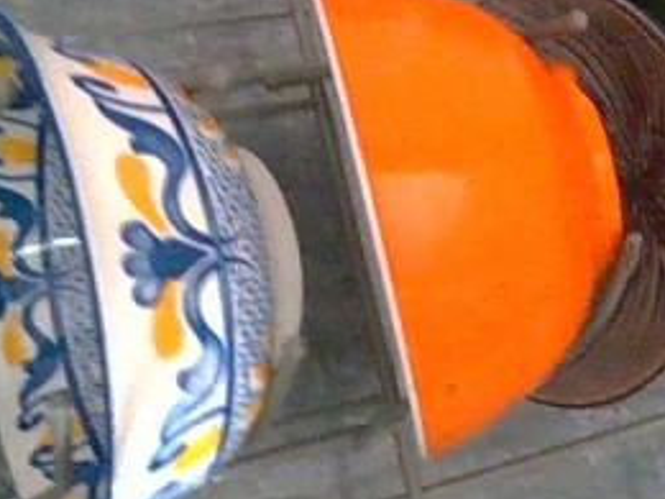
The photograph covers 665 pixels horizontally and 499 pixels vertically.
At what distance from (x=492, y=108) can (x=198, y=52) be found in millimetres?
143

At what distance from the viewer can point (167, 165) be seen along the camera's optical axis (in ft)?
0.613

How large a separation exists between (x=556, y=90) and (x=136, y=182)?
9.5cm

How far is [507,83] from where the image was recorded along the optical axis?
209 millimetres

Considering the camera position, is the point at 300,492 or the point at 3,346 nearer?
the point at 3,346

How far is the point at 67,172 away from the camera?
0.173 m

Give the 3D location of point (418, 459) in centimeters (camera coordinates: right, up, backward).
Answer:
(2.7, -6.6, -31.6)

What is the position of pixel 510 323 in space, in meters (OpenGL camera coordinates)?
(0.037, -0.015, -0.204)

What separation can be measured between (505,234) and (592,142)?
3.4 centimetres

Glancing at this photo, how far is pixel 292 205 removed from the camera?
1.048ft

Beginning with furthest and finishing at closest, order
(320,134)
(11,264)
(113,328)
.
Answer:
(320,134)
(11,264)
(113,328)

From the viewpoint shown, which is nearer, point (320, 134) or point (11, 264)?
point (11, 264)

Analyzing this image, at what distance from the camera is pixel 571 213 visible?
209 millimetres

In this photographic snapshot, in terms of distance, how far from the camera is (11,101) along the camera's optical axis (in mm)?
242

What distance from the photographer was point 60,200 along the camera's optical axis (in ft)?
0.866

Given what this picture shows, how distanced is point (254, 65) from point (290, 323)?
0.440 ft

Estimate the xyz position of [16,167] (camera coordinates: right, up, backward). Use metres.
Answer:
(-0.079, 0.021, -0.259)

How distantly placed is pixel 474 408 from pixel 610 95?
78 millimetres

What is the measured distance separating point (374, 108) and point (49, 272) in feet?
0.383

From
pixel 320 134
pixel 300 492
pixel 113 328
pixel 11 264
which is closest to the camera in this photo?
pixel 113 328

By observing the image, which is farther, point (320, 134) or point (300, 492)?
point (320, 134)

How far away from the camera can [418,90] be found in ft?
0.650

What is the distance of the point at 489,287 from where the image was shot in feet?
0.655
